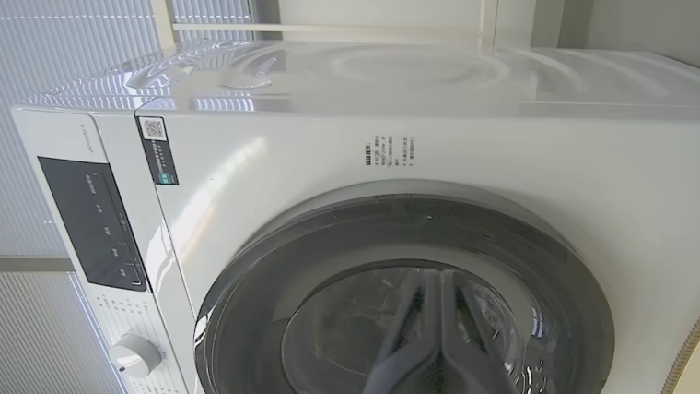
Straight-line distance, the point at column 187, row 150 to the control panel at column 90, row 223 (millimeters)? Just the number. 142
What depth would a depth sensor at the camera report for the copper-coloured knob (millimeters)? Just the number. Not visible
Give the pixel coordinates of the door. column 251, row 321
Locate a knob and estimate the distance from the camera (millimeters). column 134, row 354, 554 millimeters
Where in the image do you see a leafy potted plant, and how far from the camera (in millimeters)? No leafy potted plant in this image
